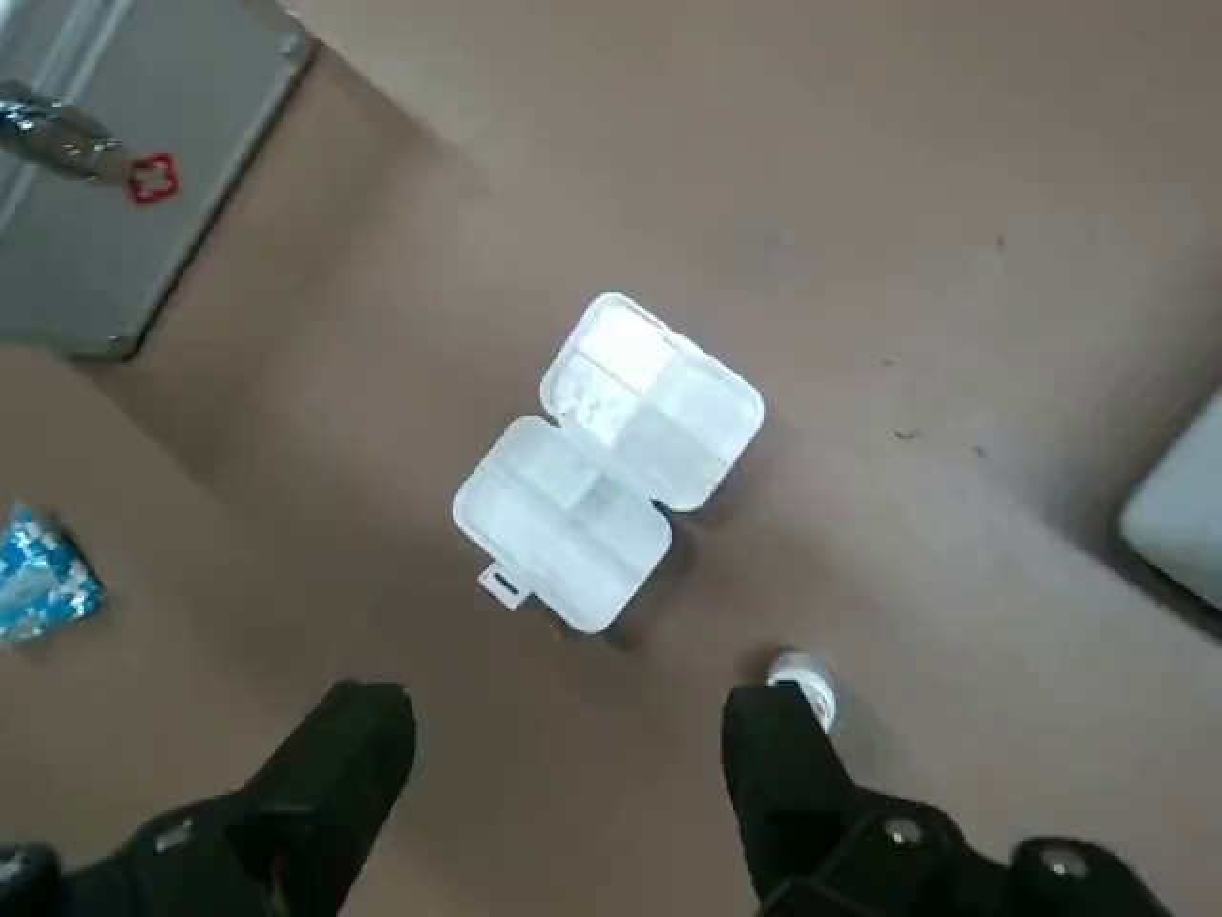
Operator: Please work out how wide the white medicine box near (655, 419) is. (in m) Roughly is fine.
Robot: 0.10 metres.
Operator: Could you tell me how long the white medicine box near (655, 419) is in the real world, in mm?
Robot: 164 millimetres.
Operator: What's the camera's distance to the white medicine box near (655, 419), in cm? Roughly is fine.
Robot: 38 centimetres.
